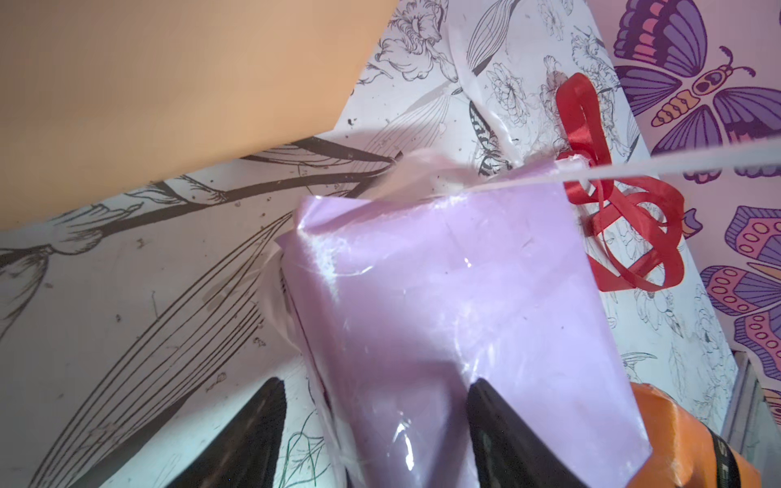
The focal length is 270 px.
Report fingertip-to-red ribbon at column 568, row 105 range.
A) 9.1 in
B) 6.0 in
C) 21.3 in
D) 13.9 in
D
